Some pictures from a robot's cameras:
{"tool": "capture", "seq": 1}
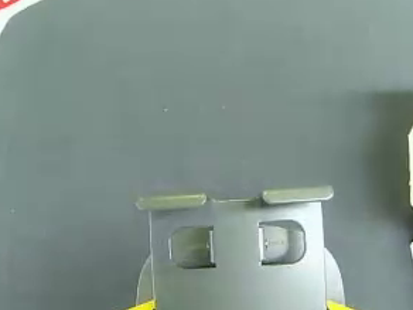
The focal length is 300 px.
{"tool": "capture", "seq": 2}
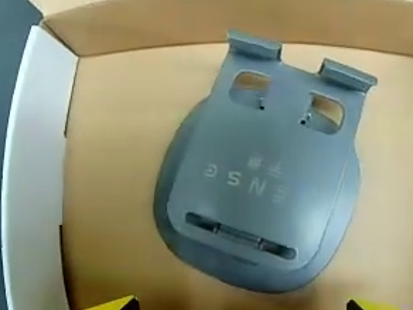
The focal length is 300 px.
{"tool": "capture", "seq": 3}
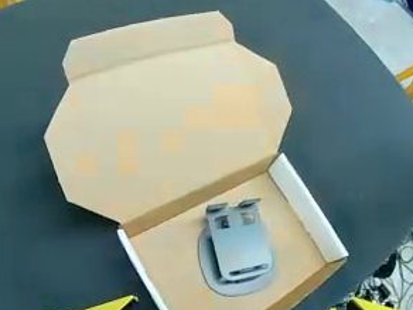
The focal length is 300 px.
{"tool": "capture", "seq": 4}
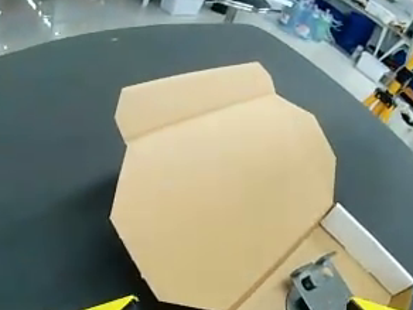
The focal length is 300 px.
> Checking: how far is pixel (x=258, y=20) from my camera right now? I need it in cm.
around 345.0cm
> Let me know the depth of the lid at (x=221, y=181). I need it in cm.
around 23.3cm
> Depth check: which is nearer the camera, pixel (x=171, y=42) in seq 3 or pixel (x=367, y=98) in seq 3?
pixel (x=171, y=42) in seq 3
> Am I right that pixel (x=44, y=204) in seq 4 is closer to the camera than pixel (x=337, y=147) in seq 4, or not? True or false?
true
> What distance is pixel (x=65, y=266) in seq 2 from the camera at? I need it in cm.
around 13.1cm
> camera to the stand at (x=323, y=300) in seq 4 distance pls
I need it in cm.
around 23.6cm
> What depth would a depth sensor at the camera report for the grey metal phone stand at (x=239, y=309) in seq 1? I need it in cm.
around 8.9cm
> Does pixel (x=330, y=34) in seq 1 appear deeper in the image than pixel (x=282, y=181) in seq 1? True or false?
true
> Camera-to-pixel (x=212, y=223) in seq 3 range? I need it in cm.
around 29.5cm
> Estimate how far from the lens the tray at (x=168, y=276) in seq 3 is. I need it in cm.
around 27.6cm
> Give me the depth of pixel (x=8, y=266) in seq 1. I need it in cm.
around 27.4cm
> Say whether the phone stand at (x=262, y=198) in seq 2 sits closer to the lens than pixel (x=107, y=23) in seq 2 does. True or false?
true
